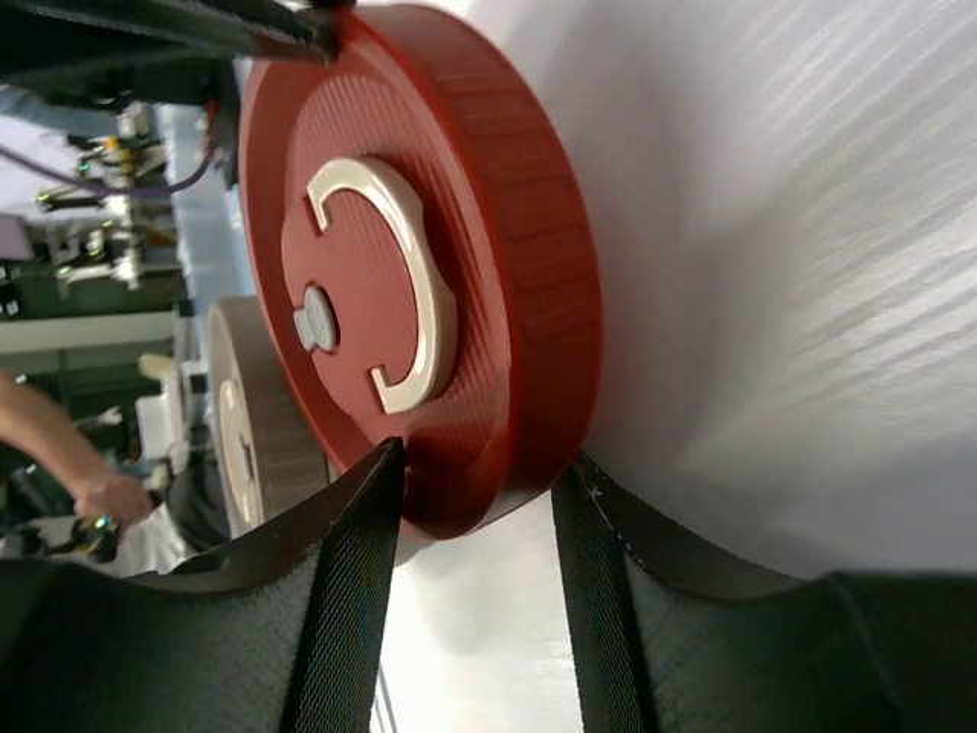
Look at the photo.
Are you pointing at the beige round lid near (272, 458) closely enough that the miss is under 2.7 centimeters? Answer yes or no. no
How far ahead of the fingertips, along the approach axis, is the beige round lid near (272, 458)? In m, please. about 0.015 meters
